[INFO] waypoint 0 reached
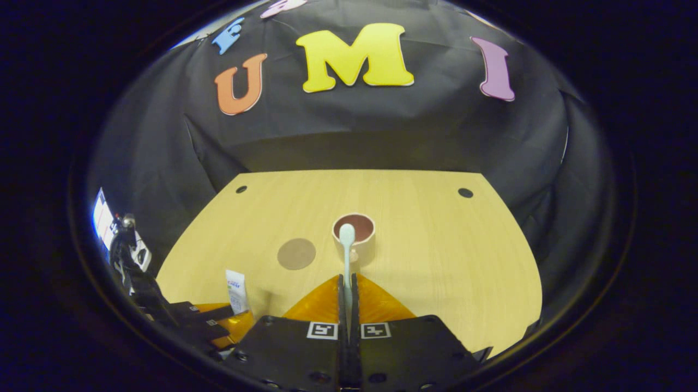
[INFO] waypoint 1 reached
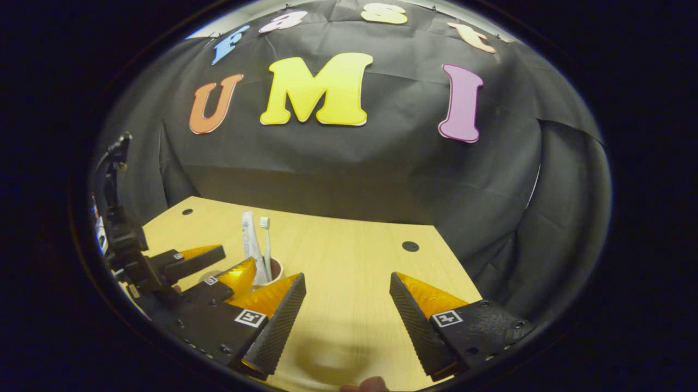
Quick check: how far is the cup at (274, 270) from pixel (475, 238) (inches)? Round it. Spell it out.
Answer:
twenty-seven inches
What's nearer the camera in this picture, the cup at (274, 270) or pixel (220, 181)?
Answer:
the cup at (274, 270)
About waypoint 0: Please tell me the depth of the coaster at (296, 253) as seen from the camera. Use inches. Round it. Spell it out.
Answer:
fifteen inches
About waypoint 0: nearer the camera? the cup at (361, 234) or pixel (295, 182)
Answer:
the cup at (361, 234)
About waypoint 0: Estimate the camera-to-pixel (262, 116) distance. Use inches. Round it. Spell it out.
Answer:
twenty-one inches
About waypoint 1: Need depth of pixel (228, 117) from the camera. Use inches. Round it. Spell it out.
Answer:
eighteen inches
